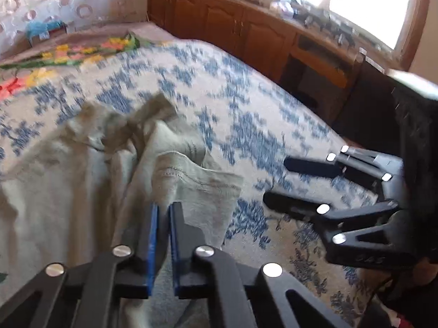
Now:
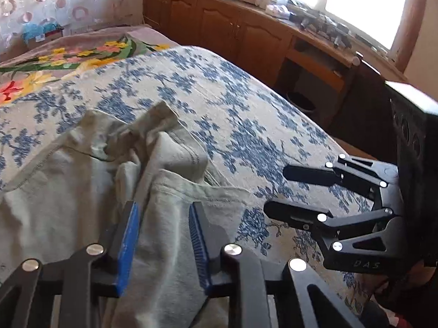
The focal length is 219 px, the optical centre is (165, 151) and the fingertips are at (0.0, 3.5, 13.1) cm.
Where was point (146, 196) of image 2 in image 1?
[140, 186]
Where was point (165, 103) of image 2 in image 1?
[164, 95]
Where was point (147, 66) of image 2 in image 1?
[148, 60]
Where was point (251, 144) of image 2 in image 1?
[252, 137]
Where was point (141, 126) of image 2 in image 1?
[138, 116]
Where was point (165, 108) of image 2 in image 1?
[163, 98]
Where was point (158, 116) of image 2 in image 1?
[156, 106]
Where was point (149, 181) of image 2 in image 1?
[144, 170]
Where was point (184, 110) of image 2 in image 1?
[184, 103]
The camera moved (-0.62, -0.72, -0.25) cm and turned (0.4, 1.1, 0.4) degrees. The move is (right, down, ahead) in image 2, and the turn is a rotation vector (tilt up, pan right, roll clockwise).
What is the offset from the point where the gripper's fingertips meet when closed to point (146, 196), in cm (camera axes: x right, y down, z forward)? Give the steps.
Same point in image 1: (140, 186)
Lens distortion: small
Without the rotation = (140, 186) rotated by (-0.4, -1.1, -0.4) degrees = (136, 188)
Shift in x = 136 − 146 = -10 px
Pixels from centre = 136 − 165 = -29 px
Depth = (focal length × move right − pixels from centre × move ahead) / shift = (219 × (-0.62) − (-29) × (-0.25)) / (-10) = (-135.78 − 7.25) / (-10) = -143.03 / (-10) = 14.3 cm
Right of the camera = (x − centre x) × depth / focal length = (146 − 165) × 14.3 / 219 = -1.2 cm
Down from the camera = (y − centre y) × depth / focal length = (196 − 151) × 14.3 / 219 = 2.9 cm
Offset = (right, down, depth) − fingertips = (-1.2, 2.9, 14.3) − (0.0, 3.5, 13.1) = (-1.2, -0.6, 1.2) cm
Is that point where the fingertips would close? maybe
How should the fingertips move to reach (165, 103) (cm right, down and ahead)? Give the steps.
Same point in image 1: (164, 95)
Lens distortion: small
Without the rotation = (164, 95) rotated by (-0.4, -1.1, -0.4) degrees = (159, 97)
Shift in x = 159 − 165 = -6 px, too small to triangulate
Depth by eye ≈ 19.9 cm
Right of the camera = (x − centre x) × depth / focal length = (165 − 165) × 19.9 / 219 = 0.0 cm
Down from the camera = (y − centre y) × depth / focal length = (103 − 151) × 19.9 / 219 = -4.4 cm
Offset = (right, down, depth) − fingertips = (0.0, -4.4, 19.9) − (0.0, 3.5, 13.1) = (0.0, -7.9, 6.8) cm
Is that point where the fingertips would close? no
